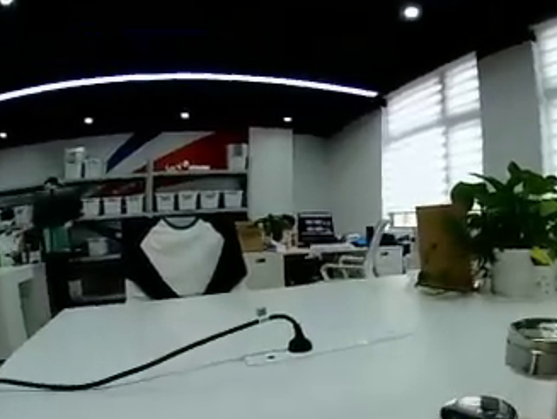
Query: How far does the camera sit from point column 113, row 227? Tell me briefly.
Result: 15.4ft.
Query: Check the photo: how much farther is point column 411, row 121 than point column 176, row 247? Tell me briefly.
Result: By about 8.6ft.
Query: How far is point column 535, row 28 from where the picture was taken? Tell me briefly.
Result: Its depth is about 7.0ft.
